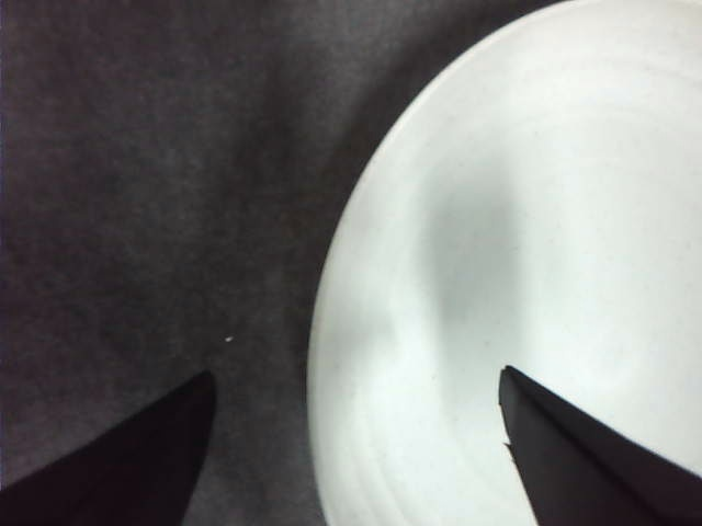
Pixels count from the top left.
Compute the left/right, up/down and forward/back components of the move to the white plate seen at [516, 274], in the hand frame. Use m.
0.047 meters right, 0.015 meters up and 0.036 meters forward

